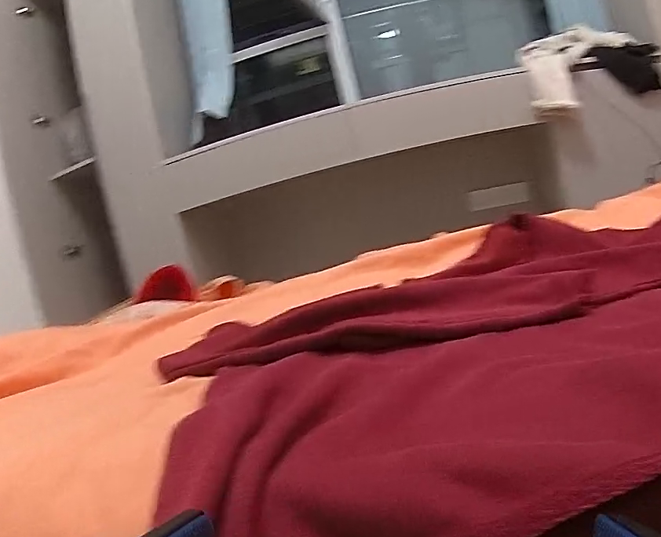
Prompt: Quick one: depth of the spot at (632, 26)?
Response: 78.0 inches

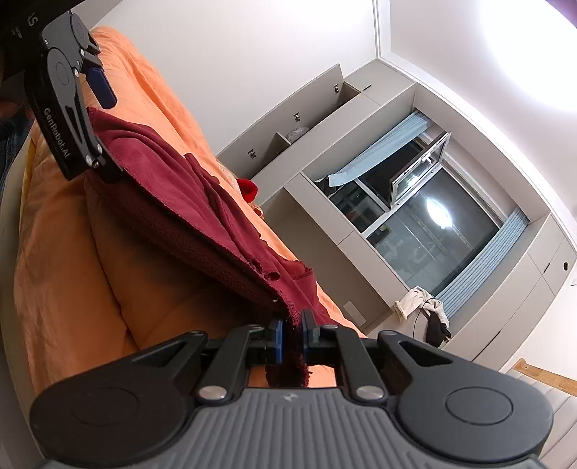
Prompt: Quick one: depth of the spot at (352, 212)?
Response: 111.7 inches

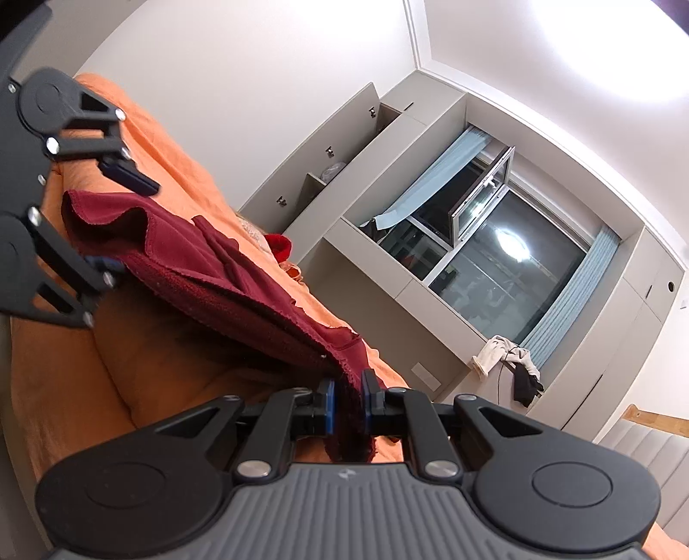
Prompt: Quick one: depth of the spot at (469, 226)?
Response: 104.9 inches

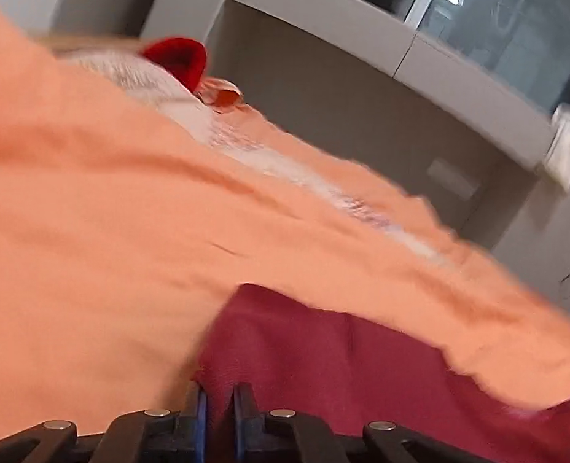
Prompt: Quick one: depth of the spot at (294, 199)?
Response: 18.7 inches

